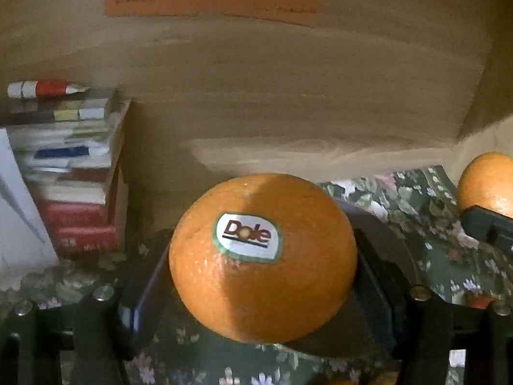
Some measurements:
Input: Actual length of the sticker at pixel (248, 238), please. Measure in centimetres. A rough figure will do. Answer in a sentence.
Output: The object referred to as the sticker at pixel (248, 238) is roughly 2 centimetres long.
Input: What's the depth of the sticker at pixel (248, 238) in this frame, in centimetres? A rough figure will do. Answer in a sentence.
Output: From where the picture was taken, the sticker at pixel (248, 238) is about 8 centimetres away.
